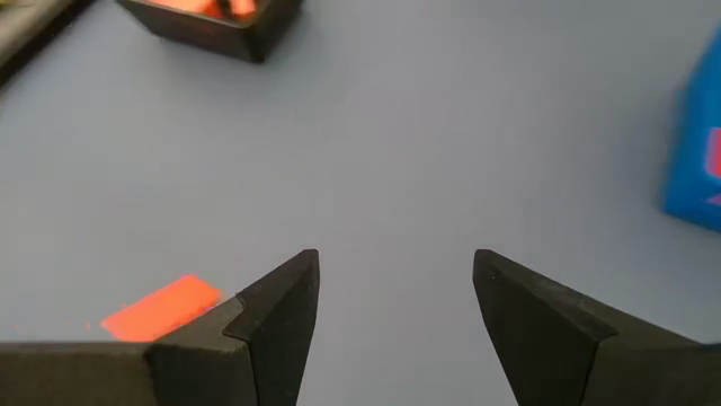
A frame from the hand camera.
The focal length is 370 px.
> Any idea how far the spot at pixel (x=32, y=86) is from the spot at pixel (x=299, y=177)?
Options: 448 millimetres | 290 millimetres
290 millimetres
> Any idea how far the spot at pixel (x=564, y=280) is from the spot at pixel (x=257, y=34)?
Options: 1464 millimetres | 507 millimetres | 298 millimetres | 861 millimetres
298 millimetres
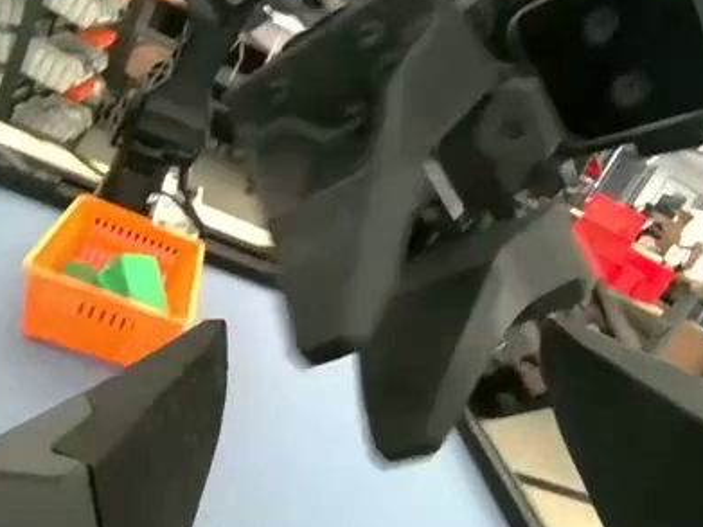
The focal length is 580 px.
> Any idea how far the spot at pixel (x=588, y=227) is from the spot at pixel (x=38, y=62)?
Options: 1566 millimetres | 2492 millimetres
2492 millimetres
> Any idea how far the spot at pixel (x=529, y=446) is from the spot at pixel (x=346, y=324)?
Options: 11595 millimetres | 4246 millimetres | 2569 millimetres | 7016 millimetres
2569 millimetres
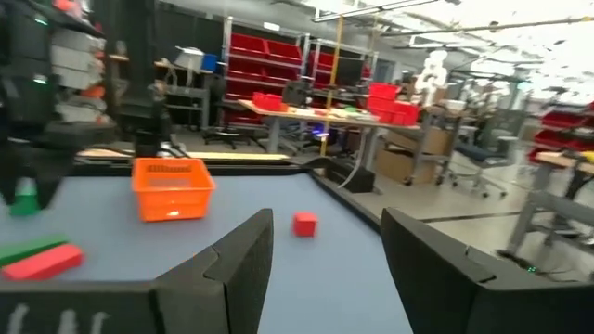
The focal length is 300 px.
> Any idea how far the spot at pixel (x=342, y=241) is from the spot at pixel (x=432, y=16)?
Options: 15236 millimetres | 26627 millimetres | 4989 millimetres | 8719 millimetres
4989 millimetres
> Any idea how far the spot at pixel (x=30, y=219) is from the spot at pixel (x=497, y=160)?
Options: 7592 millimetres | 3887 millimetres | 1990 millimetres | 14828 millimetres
3887 millimetres
